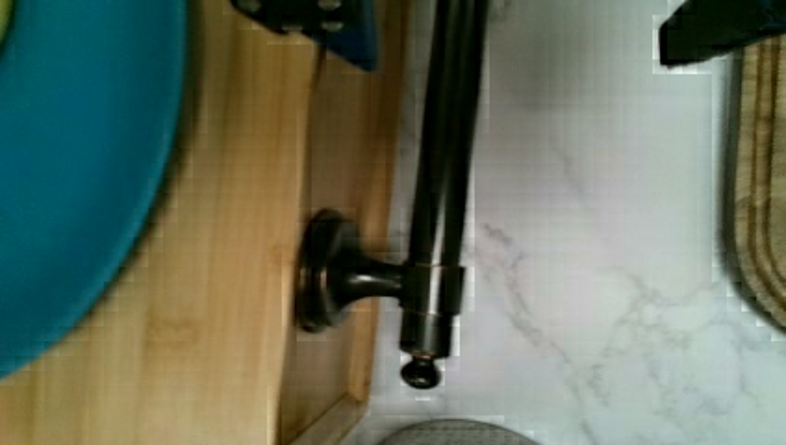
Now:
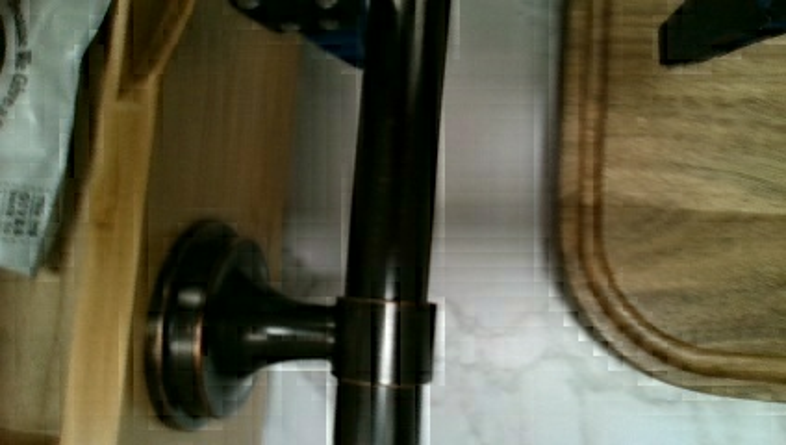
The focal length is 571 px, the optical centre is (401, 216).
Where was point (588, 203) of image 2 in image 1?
[758, 205]
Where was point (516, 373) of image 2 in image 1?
[688, 334]
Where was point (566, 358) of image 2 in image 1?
[730, 324]
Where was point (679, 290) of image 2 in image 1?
out of view
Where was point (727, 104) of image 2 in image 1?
out of view
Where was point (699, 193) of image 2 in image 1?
out of view
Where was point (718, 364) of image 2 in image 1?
out of view
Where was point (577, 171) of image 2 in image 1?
[750, 179]
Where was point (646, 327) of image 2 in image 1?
out of view
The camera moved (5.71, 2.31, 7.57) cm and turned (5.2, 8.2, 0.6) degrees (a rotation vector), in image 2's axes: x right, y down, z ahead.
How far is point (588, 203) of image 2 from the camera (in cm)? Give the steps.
Same point in image 1: (758, 205)
Lens distortion: small
With the camera's turn undone = (758, 205) rotated by (-5.2, -8.2, -0.6) degrees = (654, 253)
Parallax in x = 654 − 588 = 66 px
Pixels from centre = 654 − 401 = 253 px
Depth = (focal length × move right − pixels from centre × move ahead) / parallax = (571 × 5.71 − 253 × 7.57) / 66 = (3260.41 − 1915.21) / 66 = 1345.2 / 66 = 20.4 cm
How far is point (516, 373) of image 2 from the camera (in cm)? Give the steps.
Same point in image 1: (688, 334)
Lens distortion: small
With the camera's turn undone = (688, 334) rotated by (-5.2, -8.2, -0.6) degrees = (598, 378)
Parallax in x = 598 − 516 = 82 px
Pixels from centre = 598 − 401 = 197 px
Depth = (focal length × move right − pixels from centre × move ahead) / parallax = (571 × 5.71 − 197 × 7.57) / 82 = (3260.41 − 1491.29) / 82 = 1769.12 / 82 = 21.6 cm
